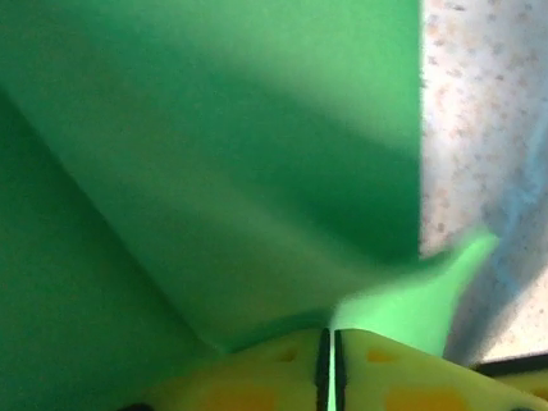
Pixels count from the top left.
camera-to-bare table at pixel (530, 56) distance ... 12.2cm.
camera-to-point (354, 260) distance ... 9.3cm.
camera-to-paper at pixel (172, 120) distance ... 6.1cm.
